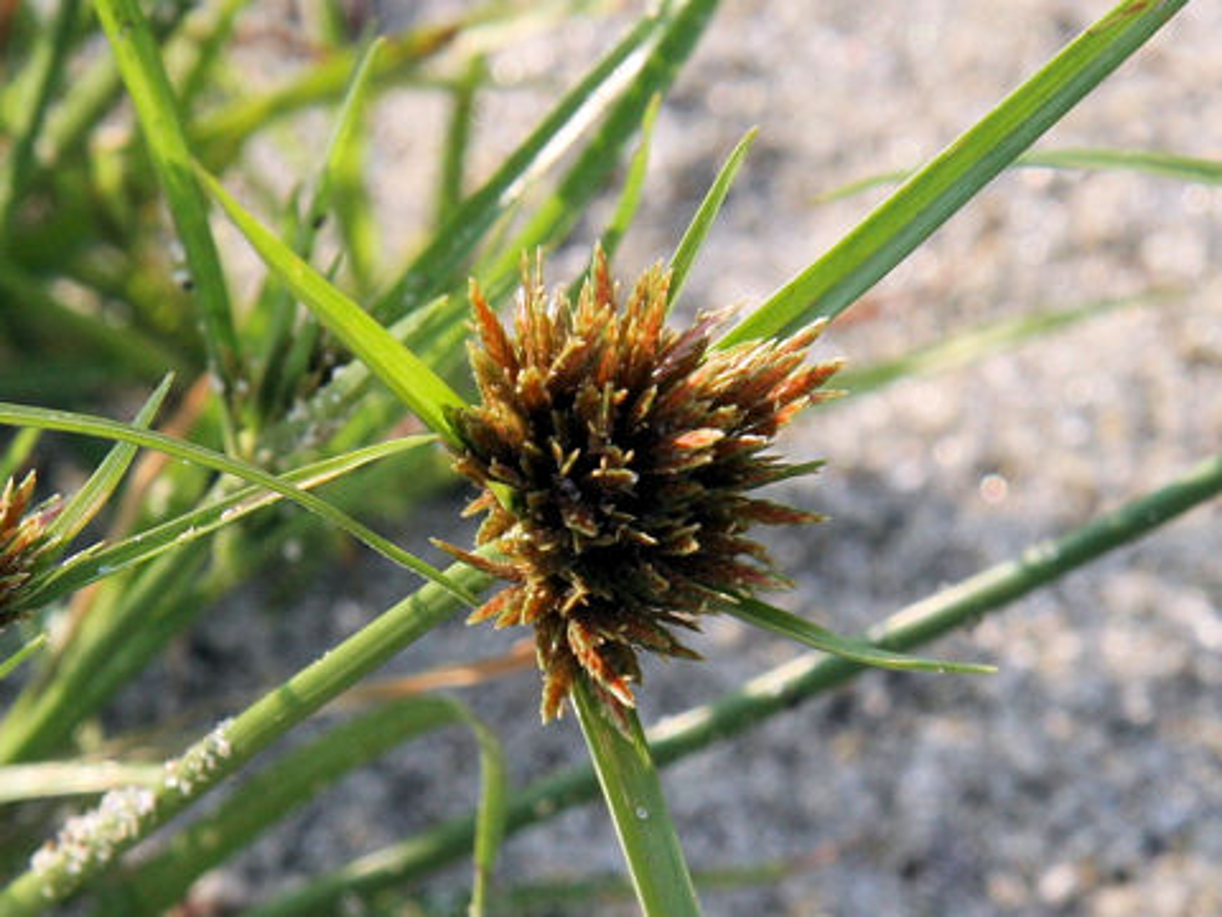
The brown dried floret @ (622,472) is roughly 1.8 cm across.
